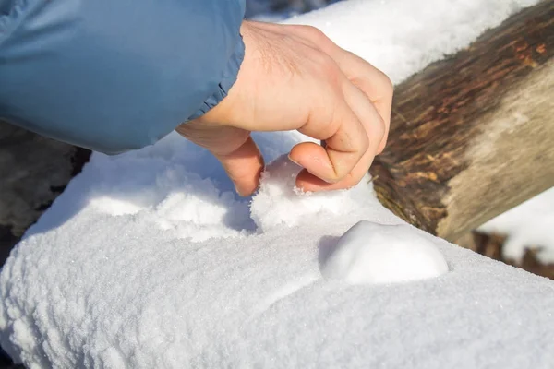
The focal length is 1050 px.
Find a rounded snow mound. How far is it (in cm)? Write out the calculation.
Pixel: (383, 255)
Edge pixels: (329, 255), (443, 256)
Apparent span = sqrt((443 - 329)**2 + (256 - 255)**2) = 114 px
Actual span ~ 6.5 cm
Distance from the camera = focal length * actual span / apparent span = 1050 * 6.5 / 114 = 59.9 cm
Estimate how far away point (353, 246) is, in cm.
59.7
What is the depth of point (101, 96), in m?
0.546
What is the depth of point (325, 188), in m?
0.687
